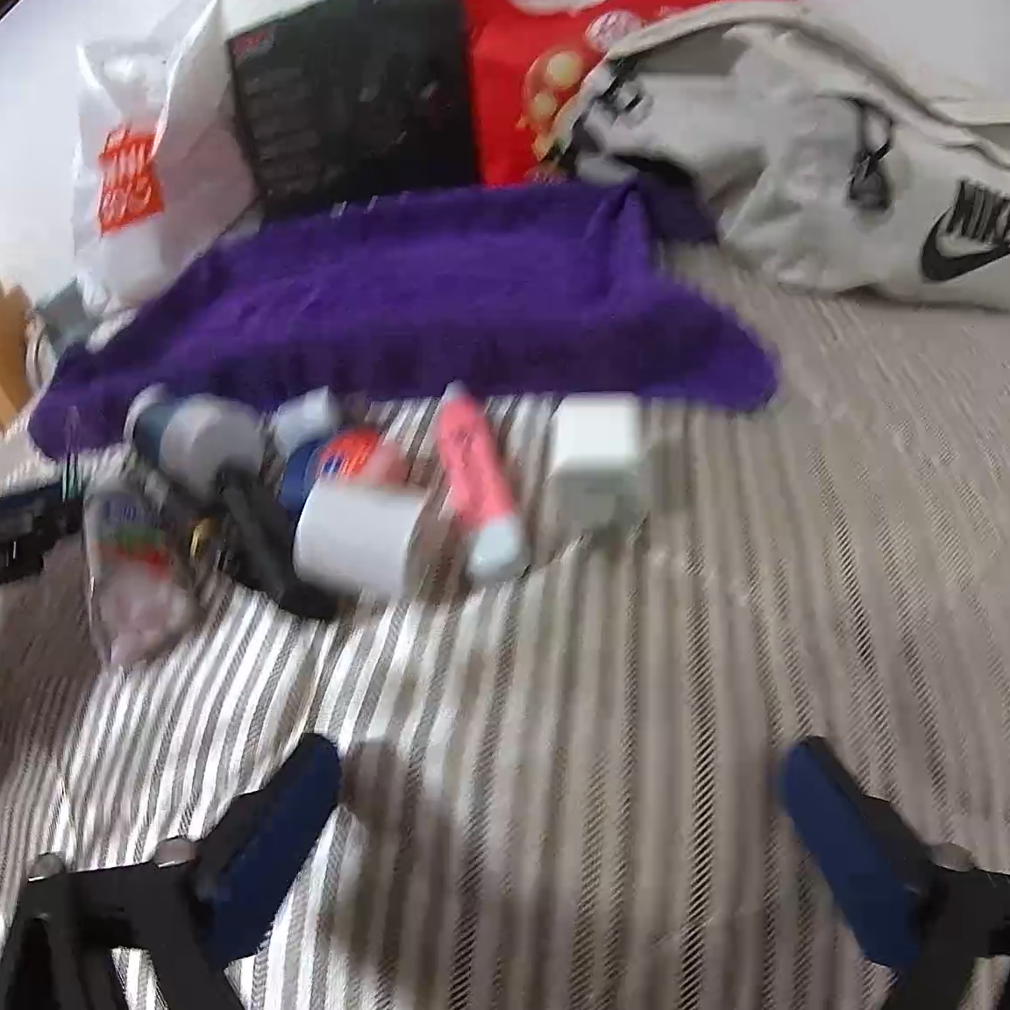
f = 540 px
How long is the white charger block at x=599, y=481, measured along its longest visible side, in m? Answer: 0.041 m.
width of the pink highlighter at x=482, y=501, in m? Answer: 0.017 m.
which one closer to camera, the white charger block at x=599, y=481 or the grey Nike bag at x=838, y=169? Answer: The white charger block.
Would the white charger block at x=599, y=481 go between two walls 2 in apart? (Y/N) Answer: Y.
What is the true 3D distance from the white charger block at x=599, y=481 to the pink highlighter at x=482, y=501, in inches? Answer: 1.4 in.
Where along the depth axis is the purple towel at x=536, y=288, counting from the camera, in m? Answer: 0.246 m.
